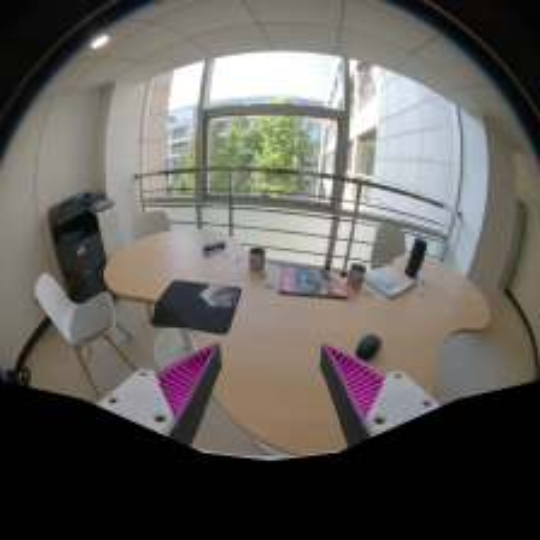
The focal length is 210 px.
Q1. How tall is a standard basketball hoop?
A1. A standard basketball rim is 10 feet, or about 3.05 metres, above the floor.

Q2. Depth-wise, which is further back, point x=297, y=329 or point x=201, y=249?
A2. Point x=201, y=249 sits farther back.

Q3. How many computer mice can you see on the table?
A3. Just one.

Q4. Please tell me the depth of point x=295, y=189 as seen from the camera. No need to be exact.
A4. I'd say 205 cm.

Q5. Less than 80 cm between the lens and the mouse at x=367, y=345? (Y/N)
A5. Y

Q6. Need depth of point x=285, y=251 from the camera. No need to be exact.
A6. It's roughly 236 cm from the lens.

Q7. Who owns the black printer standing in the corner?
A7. I can't tell from the photo.

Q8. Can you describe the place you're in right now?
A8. I'm in a bright office or meeting room with a curvy light-wood table in front of me, holding a few everyday items. Pale chairs stand around it and a dark printer is off to the left. Behind the table, a big window with a metal railing looks out on green trees and buildings.

